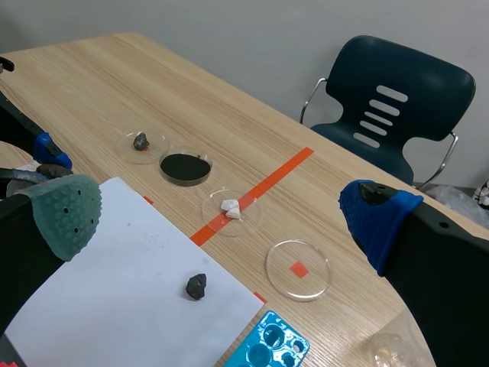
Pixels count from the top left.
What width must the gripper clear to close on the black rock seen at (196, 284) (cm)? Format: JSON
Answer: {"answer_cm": 2.3}
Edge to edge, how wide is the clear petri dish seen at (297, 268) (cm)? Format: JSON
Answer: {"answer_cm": 9.2}
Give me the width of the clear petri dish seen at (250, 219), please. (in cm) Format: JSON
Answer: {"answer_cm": 9.2}
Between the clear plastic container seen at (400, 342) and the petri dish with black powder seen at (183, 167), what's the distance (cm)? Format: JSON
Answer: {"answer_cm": 39.9}
